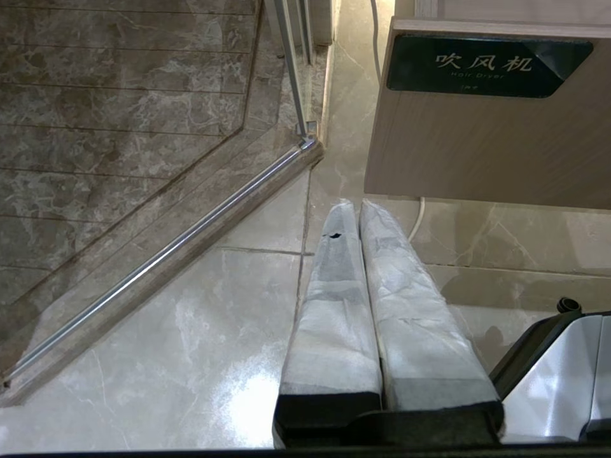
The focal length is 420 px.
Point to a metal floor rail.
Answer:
(181, 244)

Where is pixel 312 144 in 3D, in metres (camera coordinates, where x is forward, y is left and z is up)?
(0.646, -0.011, 0.133)

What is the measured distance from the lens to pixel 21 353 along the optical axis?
0.601 meters

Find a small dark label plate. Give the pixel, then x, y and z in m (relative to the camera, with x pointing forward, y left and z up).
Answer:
[486,65], at (0.219, -0.097, 0.088)

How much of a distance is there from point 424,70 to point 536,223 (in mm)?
506

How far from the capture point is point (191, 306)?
62.8 cm

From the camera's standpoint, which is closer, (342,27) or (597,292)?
(597,292)

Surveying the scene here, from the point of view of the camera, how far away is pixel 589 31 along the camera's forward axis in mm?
185

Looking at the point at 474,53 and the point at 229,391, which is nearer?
the point at 474,53

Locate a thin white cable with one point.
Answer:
(419, 219)

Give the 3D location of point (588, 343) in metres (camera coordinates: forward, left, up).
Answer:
(0.358, -0.254, -0.103)

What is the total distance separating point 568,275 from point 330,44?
529 mm

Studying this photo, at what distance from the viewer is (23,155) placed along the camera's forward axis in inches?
27.34

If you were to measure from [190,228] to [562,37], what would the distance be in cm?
53.0

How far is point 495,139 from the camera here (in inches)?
11.72

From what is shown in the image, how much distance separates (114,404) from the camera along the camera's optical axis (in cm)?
59.7

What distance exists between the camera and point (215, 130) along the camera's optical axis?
0.689 metres

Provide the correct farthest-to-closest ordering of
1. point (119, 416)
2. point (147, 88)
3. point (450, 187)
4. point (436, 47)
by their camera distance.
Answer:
point (147, 88) → point (119, 416) → point (450, 187) → point (436, 47)

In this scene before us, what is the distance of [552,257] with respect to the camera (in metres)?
0.614

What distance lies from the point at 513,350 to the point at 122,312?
20.54 inches
